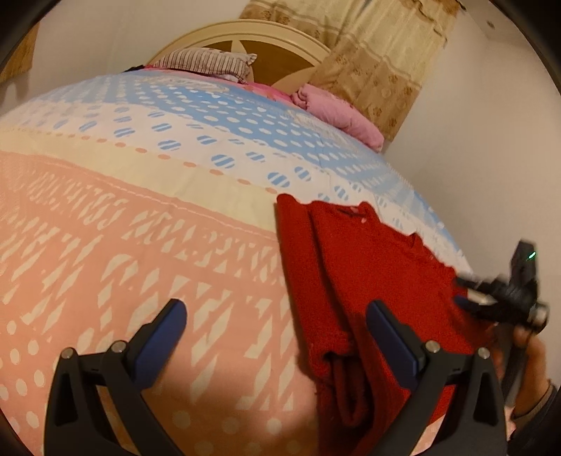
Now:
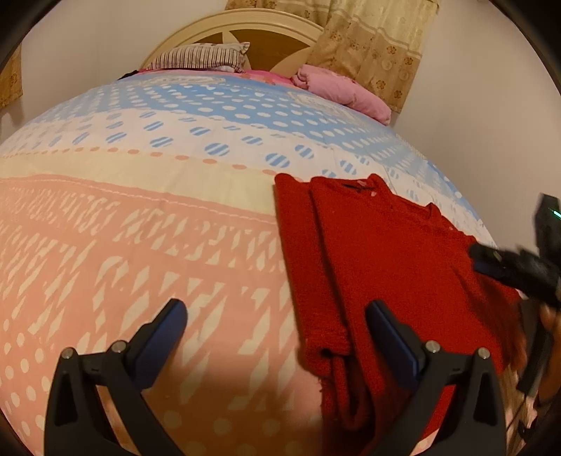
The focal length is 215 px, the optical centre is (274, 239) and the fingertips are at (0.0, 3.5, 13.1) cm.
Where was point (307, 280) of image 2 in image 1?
[308, 293]
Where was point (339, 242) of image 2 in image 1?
[336, 262]
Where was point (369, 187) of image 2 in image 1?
[360, 213]
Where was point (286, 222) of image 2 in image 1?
[288, 240]
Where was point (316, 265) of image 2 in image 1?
[316, 281]
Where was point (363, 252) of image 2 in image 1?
[354, 274]
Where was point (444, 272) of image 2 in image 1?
[426, 297]
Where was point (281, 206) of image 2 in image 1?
[282, 225]
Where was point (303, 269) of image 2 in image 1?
[305, 283]
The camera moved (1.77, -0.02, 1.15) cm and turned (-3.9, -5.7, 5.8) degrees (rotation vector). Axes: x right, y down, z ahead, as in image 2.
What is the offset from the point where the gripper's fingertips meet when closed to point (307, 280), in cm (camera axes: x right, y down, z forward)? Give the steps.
Same point in image 1: (308, 293)
Lens distortion: small
Corrected for the turn = (308, 293) rotated by (3.9, 5.7, -5.8) degrees = (334, 274)
Parallax in x = 334 − 307 = 27 px
Pixels from centre = 334 − 274 = 60 px
Depth = (focal length × move right − pixels from centre × move ahead) / parallax = (215 × 1.77 − 60 × 1.15) / 27 = (380.55 − 69) / 27 = 311.55 / 27 = 11.5 cm
Right of the camera = (x − centre x) × depth / focal length = (307 − 274) × 11.5 / 215 = 1.8 cm
Down from the camera = (y − centre y) × depth / focal length = (280 − 239) × 11.5 / 215 = 2.2 cm
Offset = (right, down, depth) − fingertips = (1.8, 2.2, 11.5) − (0.0, 3.5, 13.1) = (1.8, -1.3, -1.6) cm
Between the fingers? maybe
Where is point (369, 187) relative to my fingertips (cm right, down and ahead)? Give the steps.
Same point in image 1: (360, 213)
Lens distortion: too large to triangulate
Depth ≈ 24.0 cm
Right of the camera ≈ 11.5 cm
Down from the camera ≈ -6.3 cm
Offset = (right, down, depth) − fingertips = (11.5, -6.3, 24.0) − (0.0, 3.5, 13.1) = (11.5, -9.8, 10.9) cm
Between the fingers? no
